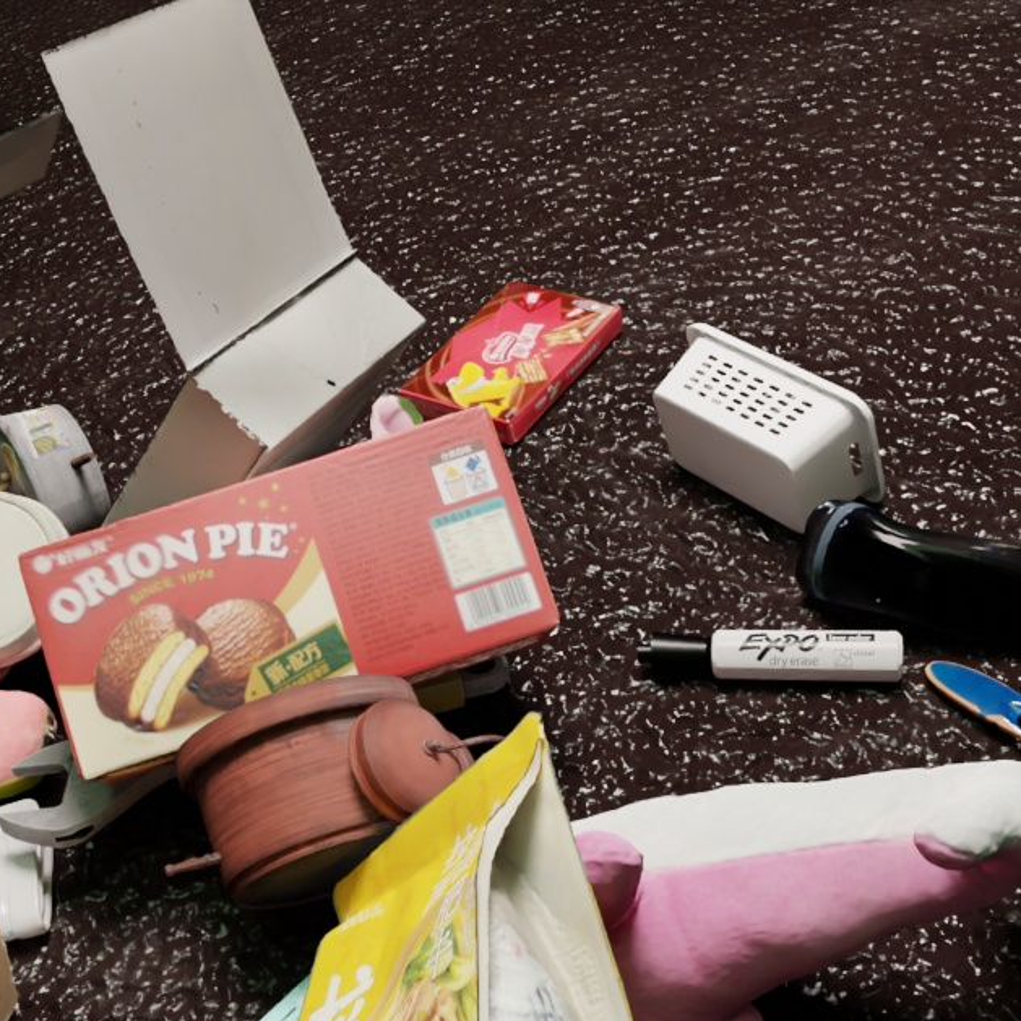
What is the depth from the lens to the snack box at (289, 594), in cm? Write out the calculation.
Edges: (47, 672), (527, 519)
Actual size parallel to the image plane ≈ 24.2 cm
Apparent size = √((527 − 47)² + (672 − 519)²) = 504 px
Focal length ≈ 1490 px
Depth = focal length × actual size / apparent size = 1490 × 24.2 / 504 = 71.5 cm
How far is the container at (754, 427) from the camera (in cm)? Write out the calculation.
Edges: (660, 382), (884, 496)
Actual size parallel to the image plane ≈ 13.9 cm
Apparent size = √((884 − 660)² + (496 − 382)²) = 251 px
Depth = focal length × actual size / apparent size = 1490 × 13.9 / 251 = 82.5 cm
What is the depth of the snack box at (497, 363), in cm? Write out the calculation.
Edges: (399, 393), (620, 309)
Actual size parallel to the image plane ≈ 15.5 cm
Apparent size = √((620 − 399)² + (393 − 309)²) = 236 px
Depth = focal length × actual size / apparent size = 1490 × 15.5 / 236 = 97.9 cm
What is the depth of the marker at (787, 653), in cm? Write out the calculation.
Edges: (637, 653), (903, 656)
Actual size parallel to the image plane ≈ 13.3 cm
Apparent size = √((903 − 637)² + (656 − 653)²) = 266 px
Depth = focal length × actual size / apparent size = 1490 × 13.3 / 266 = 74.5 cm
